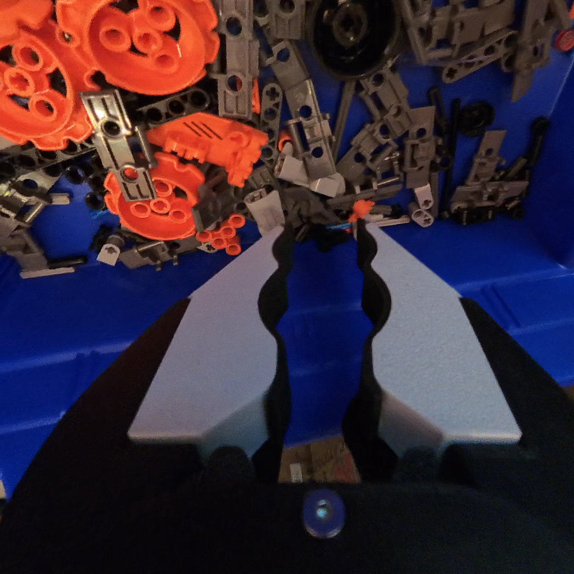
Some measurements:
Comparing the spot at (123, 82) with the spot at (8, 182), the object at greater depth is the spot at (8, 182).
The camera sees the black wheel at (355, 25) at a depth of 113 millimetres.
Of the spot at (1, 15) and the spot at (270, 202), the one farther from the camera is the spot at (270, 202).
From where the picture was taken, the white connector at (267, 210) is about 162 millimetres away.
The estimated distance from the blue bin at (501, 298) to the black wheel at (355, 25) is 132 millimetres.
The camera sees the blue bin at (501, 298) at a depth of 161 millimetres.
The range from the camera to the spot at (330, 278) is 175 millimetres.
